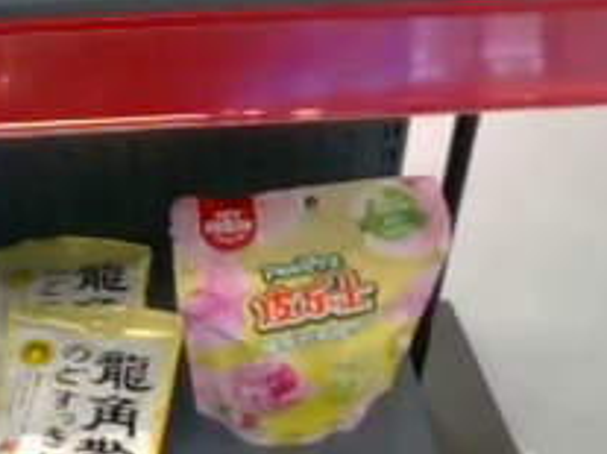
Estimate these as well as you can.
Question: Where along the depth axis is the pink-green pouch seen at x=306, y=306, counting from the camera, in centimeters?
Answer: 62 centimeters.

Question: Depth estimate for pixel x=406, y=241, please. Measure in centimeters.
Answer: 60 centimeters.

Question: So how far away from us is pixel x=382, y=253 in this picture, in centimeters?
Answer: 61 centimeters.

